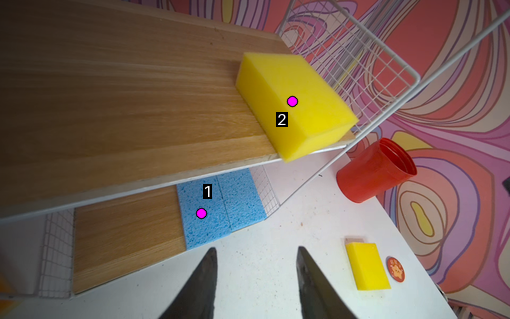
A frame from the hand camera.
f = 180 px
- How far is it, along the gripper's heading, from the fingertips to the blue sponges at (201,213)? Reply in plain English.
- The forward offset of the blue sponges at (201,213) from the gripper's fingertips along the gripper's pointing direction is 0.179 m.
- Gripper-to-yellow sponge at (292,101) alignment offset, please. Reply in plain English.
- In the wrist camera view, aligning the jaws with the yellow sponge at (292,101) takes a move of 0.028 m right and 0.062 m up.
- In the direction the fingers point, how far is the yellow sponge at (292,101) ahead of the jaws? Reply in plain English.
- For the fingertips to be even with the yellow sponge at (292,101), the arm must advance 0.073 m.
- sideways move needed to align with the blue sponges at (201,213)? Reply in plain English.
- The side-to-side move that centers the gripper on the blue sponges at (201,213) is 0.095 m left.
